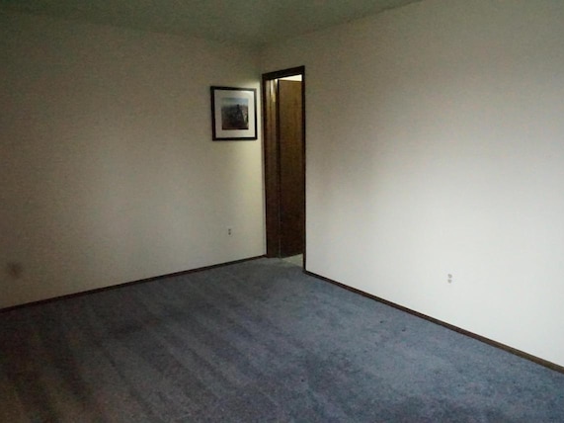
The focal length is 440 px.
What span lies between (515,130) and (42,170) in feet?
11.9

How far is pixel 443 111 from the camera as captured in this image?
3.16 metres

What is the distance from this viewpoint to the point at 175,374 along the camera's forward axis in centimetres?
270

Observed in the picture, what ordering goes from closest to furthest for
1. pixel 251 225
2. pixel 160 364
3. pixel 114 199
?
1. pixel 160 364
2. pixel 114 199
3. pixel 251 225

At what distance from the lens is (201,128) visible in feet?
14.9

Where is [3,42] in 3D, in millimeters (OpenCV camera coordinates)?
(-2175, -1323, 3437)

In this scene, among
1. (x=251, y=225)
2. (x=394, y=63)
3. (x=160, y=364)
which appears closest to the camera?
(x=160, y=364)

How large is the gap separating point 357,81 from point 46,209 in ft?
9.47

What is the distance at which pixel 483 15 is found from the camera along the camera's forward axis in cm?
282

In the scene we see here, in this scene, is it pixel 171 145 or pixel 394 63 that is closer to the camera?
pixel 394 63

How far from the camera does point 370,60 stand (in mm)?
3648

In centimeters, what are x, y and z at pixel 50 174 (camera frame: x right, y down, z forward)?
(-197, -32, 376)

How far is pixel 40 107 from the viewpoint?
144 inches

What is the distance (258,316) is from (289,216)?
1922 mm

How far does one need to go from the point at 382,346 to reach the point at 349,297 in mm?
937

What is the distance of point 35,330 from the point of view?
131 inches

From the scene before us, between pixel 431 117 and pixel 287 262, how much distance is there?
246 cm

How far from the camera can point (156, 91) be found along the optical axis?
4.21m

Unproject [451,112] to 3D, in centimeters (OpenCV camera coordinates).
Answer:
(120, -70, 310)

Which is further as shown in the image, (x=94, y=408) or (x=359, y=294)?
(x=359, y=294)

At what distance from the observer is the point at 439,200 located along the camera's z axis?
10.7ft

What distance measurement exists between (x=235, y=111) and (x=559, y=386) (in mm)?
3704

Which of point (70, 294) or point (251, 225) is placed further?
point (251, 225)
